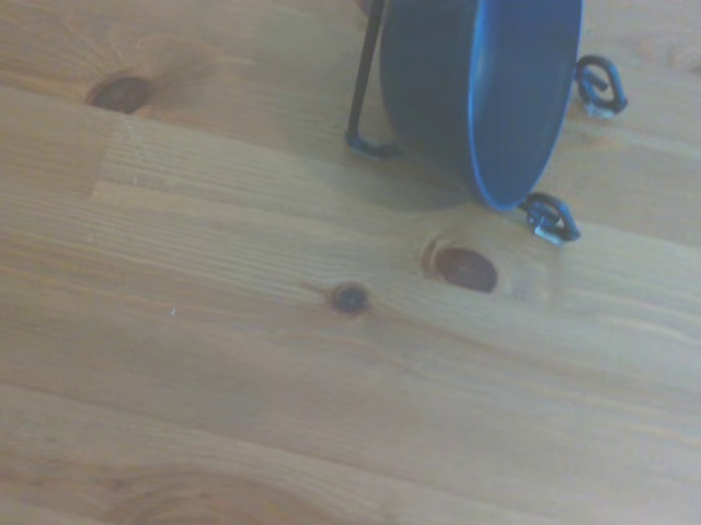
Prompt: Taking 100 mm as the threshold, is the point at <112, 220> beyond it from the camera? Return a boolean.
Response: True

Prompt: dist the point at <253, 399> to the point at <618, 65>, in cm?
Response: 25.2 cm

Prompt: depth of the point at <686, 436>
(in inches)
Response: 12.3 in

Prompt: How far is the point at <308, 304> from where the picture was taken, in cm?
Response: 31.7 cm

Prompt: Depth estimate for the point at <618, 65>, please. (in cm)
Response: 35.4 cm

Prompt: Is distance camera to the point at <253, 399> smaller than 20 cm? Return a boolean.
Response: False

